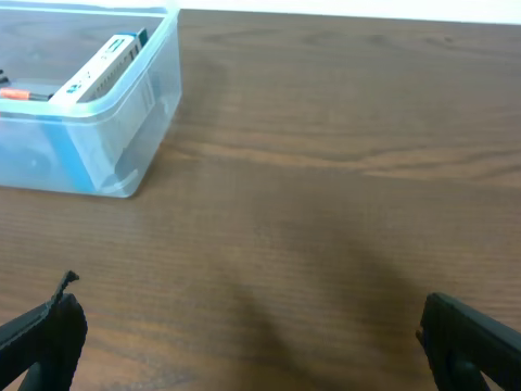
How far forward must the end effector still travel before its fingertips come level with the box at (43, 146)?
17.2 cm.
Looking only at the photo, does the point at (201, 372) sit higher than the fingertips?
No.
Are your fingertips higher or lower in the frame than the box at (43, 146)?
Lower.
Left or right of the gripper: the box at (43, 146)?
Left.
